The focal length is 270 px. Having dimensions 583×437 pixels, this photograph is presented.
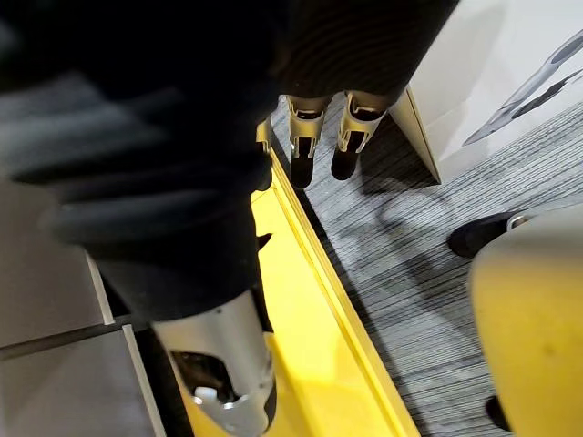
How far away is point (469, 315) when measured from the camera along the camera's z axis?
1.727ft

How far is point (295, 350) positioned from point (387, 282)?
0.26 metres

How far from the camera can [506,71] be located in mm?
204

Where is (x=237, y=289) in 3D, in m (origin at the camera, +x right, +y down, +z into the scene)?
(-0.012, 0.015, 0.072)

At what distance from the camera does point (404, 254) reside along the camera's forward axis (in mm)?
579

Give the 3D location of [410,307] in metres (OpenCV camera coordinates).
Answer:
(0.263, 0.161, 0.581)

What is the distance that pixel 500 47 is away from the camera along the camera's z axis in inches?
6.80

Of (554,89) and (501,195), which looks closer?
(554,89)

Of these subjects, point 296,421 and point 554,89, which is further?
point 296,421

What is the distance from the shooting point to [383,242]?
0.60 metres

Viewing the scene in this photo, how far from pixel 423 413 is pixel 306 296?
1.274ft

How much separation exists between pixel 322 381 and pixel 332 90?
0.47 metres

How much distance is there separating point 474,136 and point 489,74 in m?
0.14

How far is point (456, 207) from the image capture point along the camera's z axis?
52.0cm

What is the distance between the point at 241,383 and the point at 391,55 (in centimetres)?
10.0

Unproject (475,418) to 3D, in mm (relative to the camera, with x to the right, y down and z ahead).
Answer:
(368, 363, 533)

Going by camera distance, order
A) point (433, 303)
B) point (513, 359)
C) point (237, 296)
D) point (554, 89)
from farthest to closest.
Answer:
point (433, 303) > point (554, 89) > point (513, 359) > point (237, 296)

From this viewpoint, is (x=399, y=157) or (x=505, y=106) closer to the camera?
(x=505, y=106)

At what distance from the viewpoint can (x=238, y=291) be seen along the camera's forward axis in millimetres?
72

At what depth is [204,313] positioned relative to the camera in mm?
69

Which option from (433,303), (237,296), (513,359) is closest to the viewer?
(237,296)

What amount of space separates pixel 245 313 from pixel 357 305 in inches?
24.02

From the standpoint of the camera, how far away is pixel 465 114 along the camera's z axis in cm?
25.2
